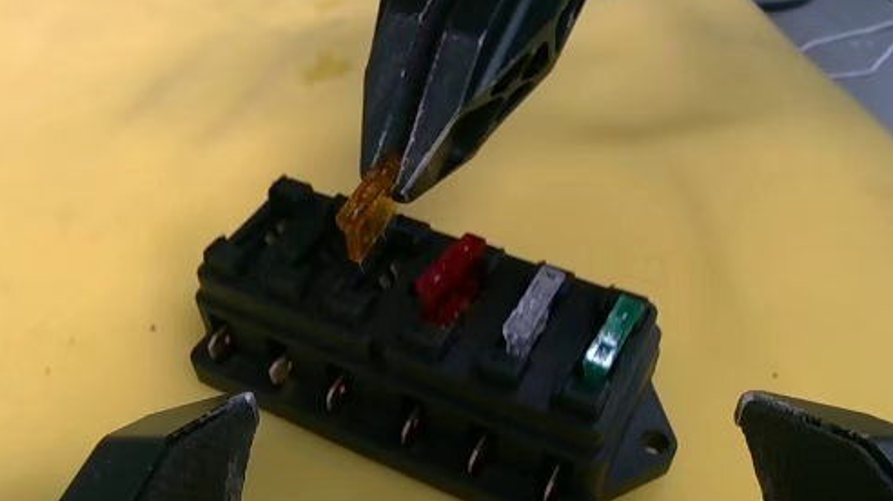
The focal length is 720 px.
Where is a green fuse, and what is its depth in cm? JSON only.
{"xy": [625, 314], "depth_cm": 13.4}
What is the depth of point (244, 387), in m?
0.160
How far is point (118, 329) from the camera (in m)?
0.178
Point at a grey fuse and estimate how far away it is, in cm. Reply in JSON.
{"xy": [525, 324], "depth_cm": 13.5}
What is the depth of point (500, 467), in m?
0.144
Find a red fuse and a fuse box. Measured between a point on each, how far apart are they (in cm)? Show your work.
Red fuse: pixel (449, 284), depth ~ 14.0 cm
Fuse box: pixel (485, 371), depth ~ 13.2 cm
Gap in the image plane ~ 1.8 cm
Depth gap = 14.0 - 13.2 = 0.8 cm
Distance = sqrt(gap in the image plane**2 + depth gap**2) = sqrt(1.8**2 + 0.8**2) = 2.0 cm
